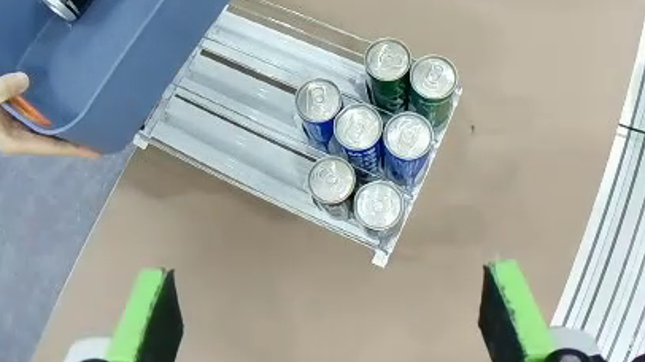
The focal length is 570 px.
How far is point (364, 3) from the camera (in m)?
0.81
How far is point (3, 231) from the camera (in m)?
1.67
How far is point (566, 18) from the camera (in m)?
0.77
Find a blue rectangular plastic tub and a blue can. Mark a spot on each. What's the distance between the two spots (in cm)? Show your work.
Blue rectangular plastic tub: at (13, 37), depth ~ 59.2 cm
Blue can: at (409, 132), depth ~ 59.0 cm
Offset across the image ~ 46.2 cm
Depth offset = 59.2 - 59.0 = 0.2 cm
Straight-line distance = sqrt(offset across the image**2 + depth offset**2) = sqrt(46.2**2 + 0.2**2) = 46.2 cm
